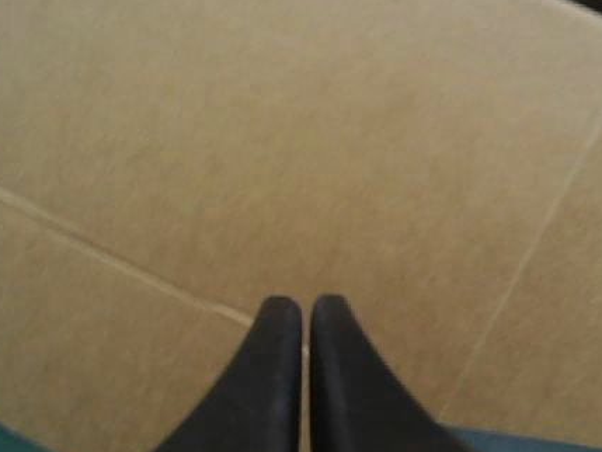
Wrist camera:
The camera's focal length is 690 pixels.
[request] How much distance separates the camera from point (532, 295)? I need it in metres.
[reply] 0.296 m
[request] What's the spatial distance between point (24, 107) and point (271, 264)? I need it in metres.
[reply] 0.136 m
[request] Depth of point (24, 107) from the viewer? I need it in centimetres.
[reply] 31.8 cm
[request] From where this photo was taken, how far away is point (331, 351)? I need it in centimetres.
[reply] 9.9 cm
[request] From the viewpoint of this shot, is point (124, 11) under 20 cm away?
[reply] no
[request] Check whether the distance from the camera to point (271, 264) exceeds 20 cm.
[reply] yes
